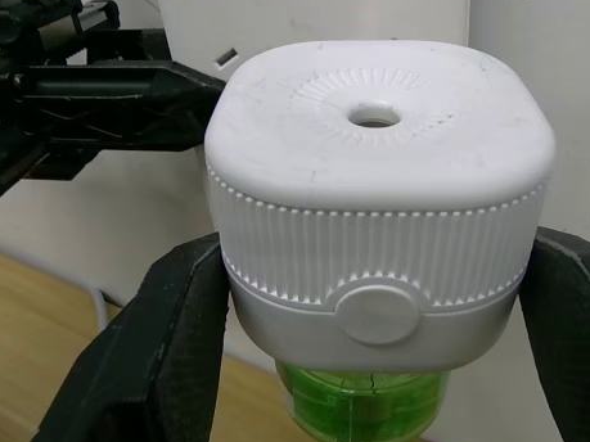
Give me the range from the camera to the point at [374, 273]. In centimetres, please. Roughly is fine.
8 cm
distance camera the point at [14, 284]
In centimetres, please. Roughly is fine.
42 cm
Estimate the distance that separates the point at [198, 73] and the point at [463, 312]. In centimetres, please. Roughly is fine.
11 cm
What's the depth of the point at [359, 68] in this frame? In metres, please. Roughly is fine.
0.10 m
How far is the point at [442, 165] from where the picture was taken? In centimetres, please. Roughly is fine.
7 cm
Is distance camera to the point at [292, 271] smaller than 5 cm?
No
